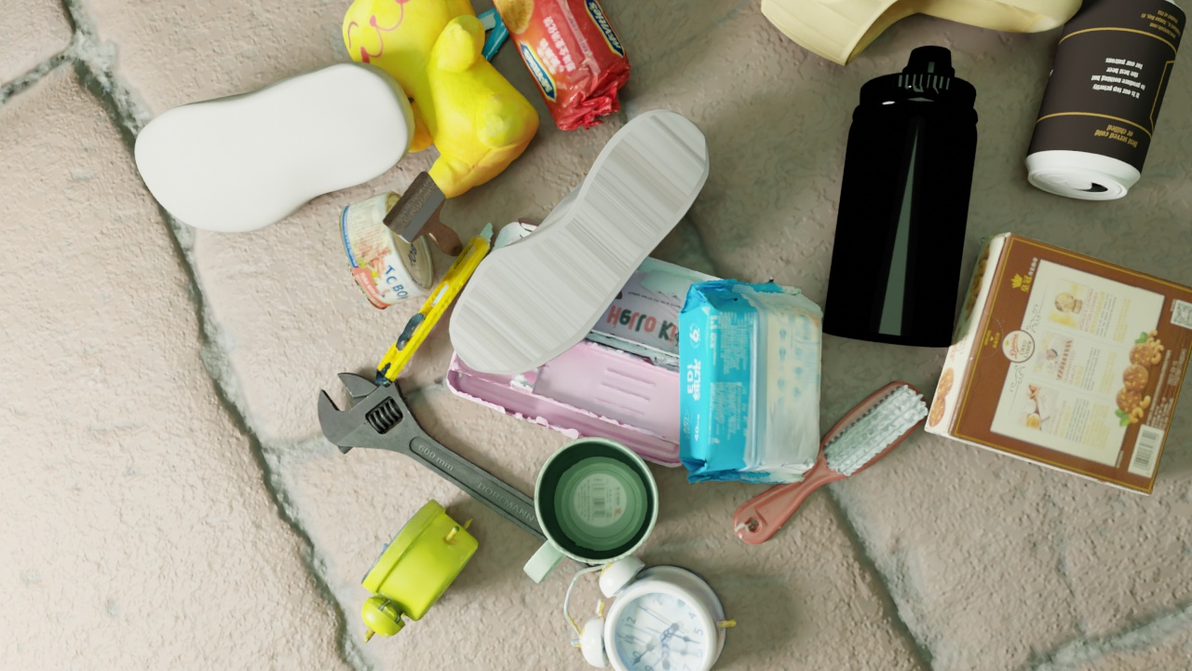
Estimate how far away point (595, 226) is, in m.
0.590
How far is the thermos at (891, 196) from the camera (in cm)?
60.0
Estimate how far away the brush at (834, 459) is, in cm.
62.7
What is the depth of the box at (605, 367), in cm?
66.4
